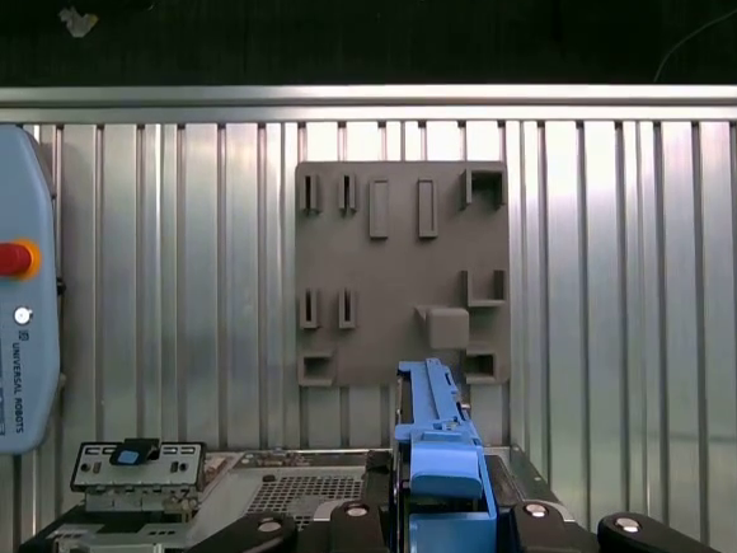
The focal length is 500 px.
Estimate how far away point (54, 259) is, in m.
0.447
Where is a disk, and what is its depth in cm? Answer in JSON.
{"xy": [439, 440], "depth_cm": 13.8}
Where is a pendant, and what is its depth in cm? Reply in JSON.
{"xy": [18, 320], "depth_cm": 44.0}
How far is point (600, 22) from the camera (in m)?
1.343
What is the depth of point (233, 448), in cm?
48.7
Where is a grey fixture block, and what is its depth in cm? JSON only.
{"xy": [399, 270], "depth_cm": 48.4}
